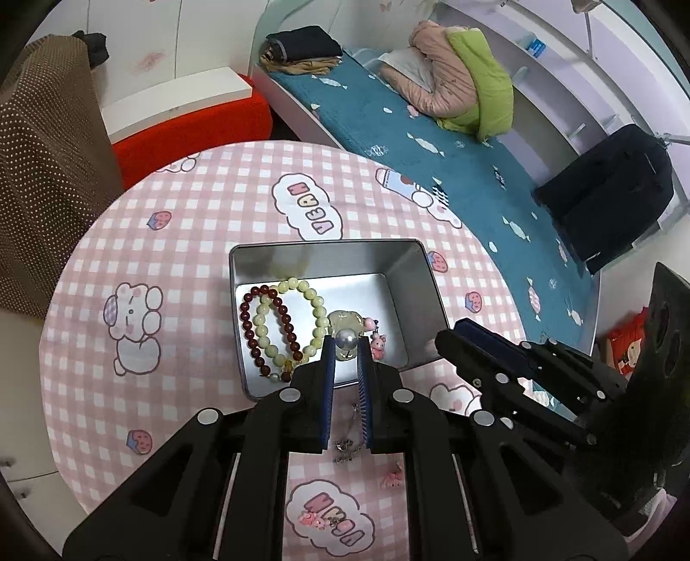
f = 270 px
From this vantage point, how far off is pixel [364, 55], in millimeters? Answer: 1094
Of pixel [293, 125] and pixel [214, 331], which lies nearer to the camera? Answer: pixel [214, 331]
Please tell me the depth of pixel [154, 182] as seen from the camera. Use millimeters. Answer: 219
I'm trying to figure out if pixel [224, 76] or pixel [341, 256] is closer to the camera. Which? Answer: pixel [341, 256]
